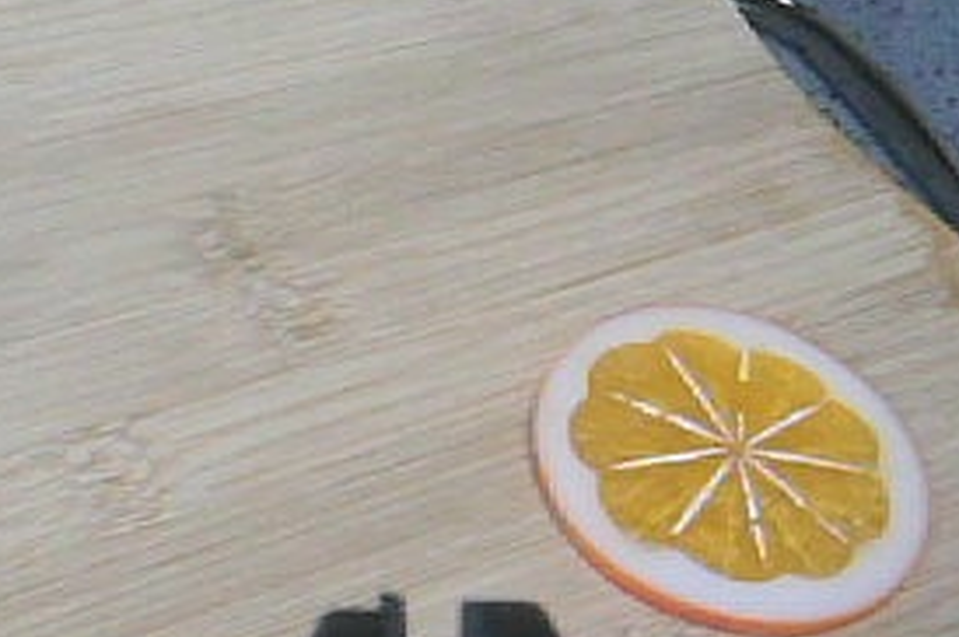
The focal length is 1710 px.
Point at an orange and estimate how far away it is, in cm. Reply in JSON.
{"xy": [726, 470], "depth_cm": 24.8}
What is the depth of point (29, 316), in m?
0.26
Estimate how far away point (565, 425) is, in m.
0.25
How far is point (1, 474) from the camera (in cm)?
23.6
